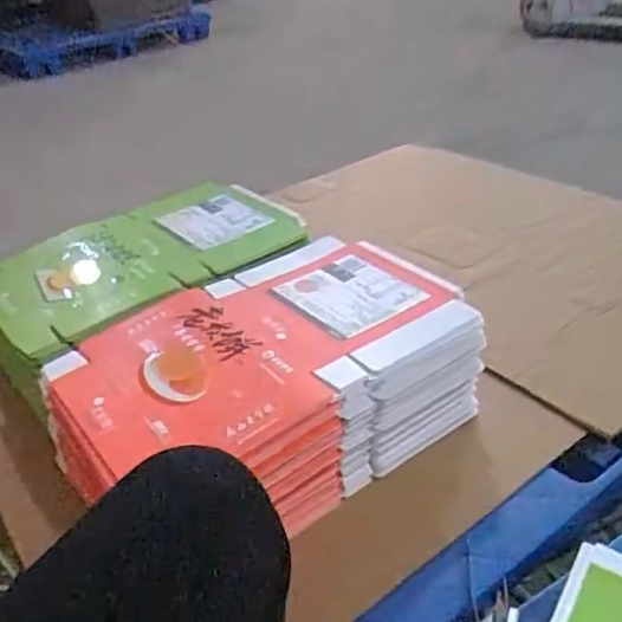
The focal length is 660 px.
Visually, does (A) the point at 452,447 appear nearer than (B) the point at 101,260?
Yes

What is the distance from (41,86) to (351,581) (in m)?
1.235

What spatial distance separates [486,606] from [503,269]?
59.8cm

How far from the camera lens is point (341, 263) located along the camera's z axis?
89.6 cm

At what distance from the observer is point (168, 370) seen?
2.444 feet

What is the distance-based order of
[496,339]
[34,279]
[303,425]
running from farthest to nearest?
[496,339] > [34,279] > [303,425]

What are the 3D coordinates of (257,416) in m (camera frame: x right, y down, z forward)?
(-0.054, 0.106, 0.659)

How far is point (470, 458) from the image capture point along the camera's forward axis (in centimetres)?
76.4

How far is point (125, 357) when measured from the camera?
30.55 inches

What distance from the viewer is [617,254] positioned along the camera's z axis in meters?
1.037

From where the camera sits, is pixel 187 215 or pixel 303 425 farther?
pixel 187 215

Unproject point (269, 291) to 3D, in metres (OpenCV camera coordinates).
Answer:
(-0.054, -0.025, 0.844)

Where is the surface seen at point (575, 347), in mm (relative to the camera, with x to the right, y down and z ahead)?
(429, 59, 1071)

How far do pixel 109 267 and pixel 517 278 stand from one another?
642 mm

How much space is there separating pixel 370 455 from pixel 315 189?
2.933 ft

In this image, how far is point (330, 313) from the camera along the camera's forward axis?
0.800 metres

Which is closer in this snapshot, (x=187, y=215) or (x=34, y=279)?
(x=34, y=279)

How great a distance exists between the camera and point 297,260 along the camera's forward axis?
92.8cm

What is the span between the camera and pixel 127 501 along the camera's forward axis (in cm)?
46.8

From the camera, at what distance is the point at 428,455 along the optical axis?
0.780m

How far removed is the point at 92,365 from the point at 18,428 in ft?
0.786

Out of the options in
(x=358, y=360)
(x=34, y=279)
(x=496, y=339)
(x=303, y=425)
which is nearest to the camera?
(x=303, y=425)

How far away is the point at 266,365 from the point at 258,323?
77mm
